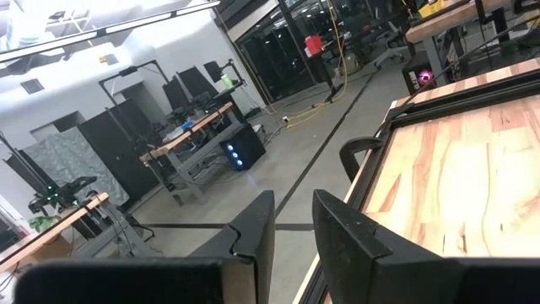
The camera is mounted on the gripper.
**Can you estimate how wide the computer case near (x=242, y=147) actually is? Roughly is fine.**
About 0.5 m.

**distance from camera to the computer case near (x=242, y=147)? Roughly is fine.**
About 3.7 m.

